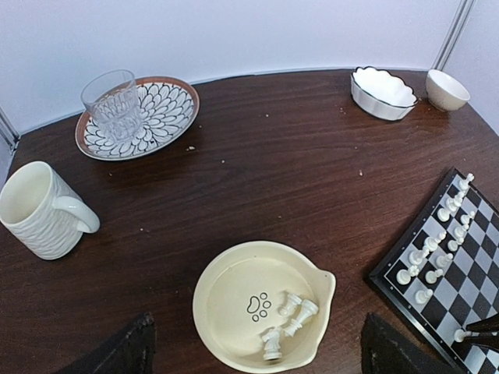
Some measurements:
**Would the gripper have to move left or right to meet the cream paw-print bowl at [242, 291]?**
From the hand's current position, the cream paw-print bowl at [242, 291] is to the left.

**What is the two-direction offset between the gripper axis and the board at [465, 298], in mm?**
The sideways and vertical offset from the gripper's axis to the board at [465, 298] is 262 millimeters right and 133 millimeters down.

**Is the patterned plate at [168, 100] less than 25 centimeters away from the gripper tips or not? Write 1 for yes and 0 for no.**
0

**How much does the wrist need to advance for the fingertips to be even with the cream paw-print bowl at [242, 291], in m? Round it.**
The cream paw-print bowl at [242, 291] lies ahead of the gripper tips, along the gripper axis, by 0.13 meters.

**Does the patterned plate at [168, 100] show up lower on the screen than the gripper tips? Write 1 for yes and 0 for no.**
0.

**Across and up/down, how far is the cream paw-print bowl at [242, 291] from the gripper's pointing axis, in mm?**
The alignment correction needed for the cream paw-print bowl at [242, 291] in the gripper's own frame is 17 millimeters left and 109 millimeters down.

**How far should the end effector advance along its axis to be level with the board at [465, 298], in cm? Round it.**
Along where the gripper points, the separation between its tips and the board at [465, 298] is 11 centimeters.

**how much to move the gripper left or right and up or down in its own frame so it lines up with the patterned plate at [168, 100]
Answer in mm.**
The alignment correction needed for the patterned plate at [168, 100] in the end effector's frame is 158 millimeters left and 62 millimeters up.

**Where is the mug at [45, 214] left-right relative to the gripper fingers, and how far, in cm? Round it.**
The side offset from the fingertips to the mug at [45, 214] works out to 23 centimeters left.

